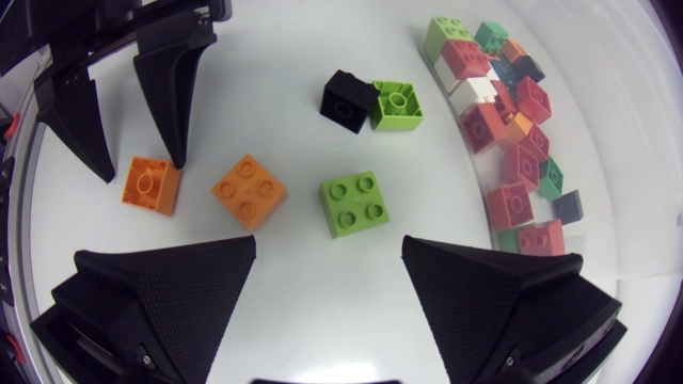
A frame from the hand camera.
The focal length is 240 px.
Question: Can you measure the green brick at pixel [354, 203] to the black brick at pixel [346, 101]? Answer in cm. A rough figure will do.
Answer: roughly 6 cm

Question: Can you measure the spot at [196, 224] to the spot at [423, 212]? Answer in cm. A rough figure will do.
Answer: roughly 15 cm

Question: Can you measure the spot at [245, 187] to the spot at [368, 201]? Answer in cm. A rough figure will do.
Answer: roughly 7 cm

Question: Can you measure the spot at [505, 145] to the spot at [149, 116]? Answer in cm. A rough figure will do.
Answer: roughly 26 cm

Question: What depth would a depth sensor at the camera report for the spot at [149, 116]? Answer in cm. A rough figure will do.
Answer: Looks like 15 cm.

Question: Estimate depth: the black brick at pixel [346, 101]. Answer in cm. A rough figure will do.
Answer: The depth is 14 cm.

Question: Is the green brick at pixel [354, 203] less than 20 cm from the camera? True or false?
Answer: True

